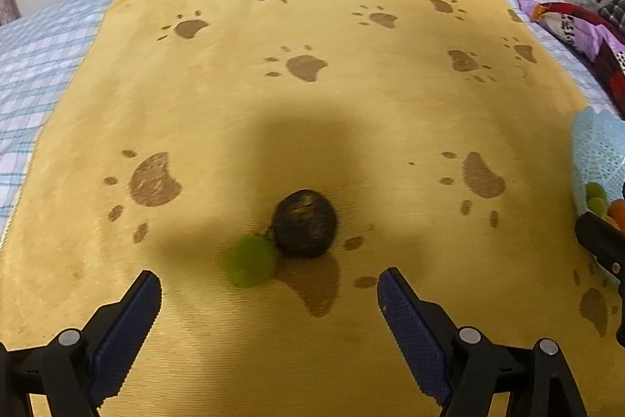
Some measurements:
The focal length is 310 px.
| viewer distance to the dark fruit at pixel column 304, row 223 (cm) | 17.4 |
| width (the small green fruit at pixel column 248, row 261) (cm) | 3.2 |
| the small green fruit at pixel column 248, row 261 depth (from camera) (cm) | 16.3 |
